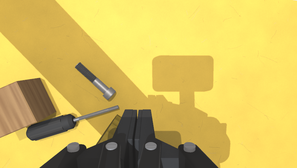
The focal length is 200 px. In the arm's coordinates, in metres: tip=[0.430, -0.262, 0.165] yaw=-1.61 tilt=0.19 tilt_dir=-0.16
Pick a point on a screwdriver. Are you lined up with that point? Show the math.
Screwdriver: at (58, 125)
Where the gripper would land: (141, 99)
Offset right in the image ≈ -0.081 m
Offset up in the image ≈ -0.022 m
Image right, in the arm's axes = (cos(yaw), sin(yaw)) = (cos(-1.61), sin(-1.61)) = (-0.039, -0.999)
Image up, in the arm's axes = (-sin(yaw), cos(yaw)) = (0.999, -0.039)
Move = offset right × image right + offset up × image up = -0.081 × (-0.039, -0.999) + (-0.022) × (0.999, -0.039) = (-0.019, 0.082) m
New position = tip + move = (0.430, -0.262) + (-0.019, 0.082) = (0.411, -0.180) m
Distance to move = √((-0.019)² + 0.082²) = 0.084 m
Lined up (within 0.02 m)? 0.084 ≥ 0.02, so no
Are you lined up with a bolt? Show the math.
Bolt: at (96, 81)
Where the gripper would land: (141, 99)
Offset right in the image ≈ -0.045 m
Offset up in the image ≈ 0.020 m
Image right, in the arm's axes = (cos(yaw), sin(yaw)) = (cos(-1.61), sin(-1.61)) = (-0.039, -0.999)
Image up, in the arm's axes = (-sin(yaw), cos(yaw)) = (0.999, -0.039)
Move = offset right × image right + offset up × image up = -0.045 × (-0.039, -0.999) + 0.020 × (0.999, -0.039) = (0.022, 0.044) m
New position = tip + move = (0.430, -0.262) + (0.022, 0.044) = (0.452, -0.218) m
Distance to move = √(0.022² + 0.044²) = 0.049 m
Lined up (within 0.02 m)? 0.049 ≥ 0.02, so no
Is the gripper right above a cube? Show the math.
Cube: at (23, 105)
Where the gripper would land: (141, 99)
Offset right in the image ≈ -0.099 m
Offset up in the image ≈ 0.003 m
Image right, in the arm's axes = (cos(yaw), sin(yaw)) = (cos(-1.61), sin(-1.61)) = (-0.039, -0.999)
Image up, in the arm's axes = (-sin(yaw), cos(yaw)) = (0.999, -0.039)
Move = offset right × image right + offset up × image up = -0.099 × (-0.039, -0.999) + 0.003 × (0.999, -0.039) = (0.007, 0.099) m
New position = tip + move = (0.430, -0.262) + (0.007, 0.099) = (0.437, -0.163) m
Distance to move = √(0.007² + 0.099²) = 0.099 m
Lined up (within 0.02 m)? 0.099 ≥ 0.02, so no
